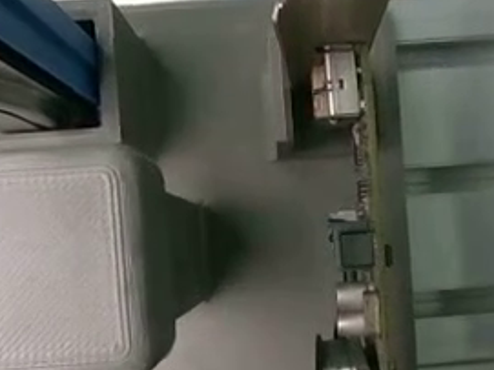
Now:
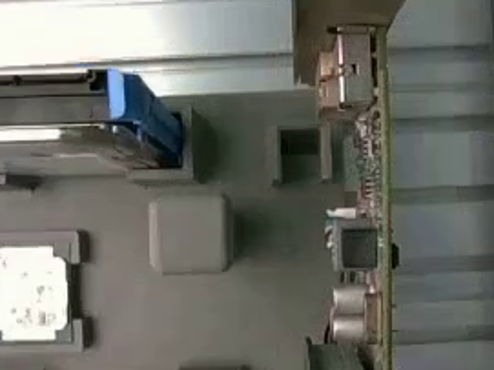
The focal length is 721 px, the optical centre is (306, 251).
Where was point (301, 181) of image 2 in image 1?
[331, 146]
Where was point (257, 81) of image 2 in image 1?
out of view
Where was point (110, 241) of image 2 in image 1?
out of view
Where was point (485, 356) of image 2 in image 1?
out of view
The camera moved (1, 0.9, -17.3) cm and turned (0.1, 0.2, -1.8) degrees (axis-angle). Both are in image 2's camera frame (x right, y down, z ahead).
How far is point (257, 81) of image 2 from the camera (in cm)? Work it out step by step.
Match in image 1: out of view, so can't triangulate
Depth ≈ 40.1 cm
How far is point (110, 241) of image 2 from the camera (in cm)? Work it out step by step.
Match in image 1: out of view, so can't triangulate
Depth ≈ 39.4 cm
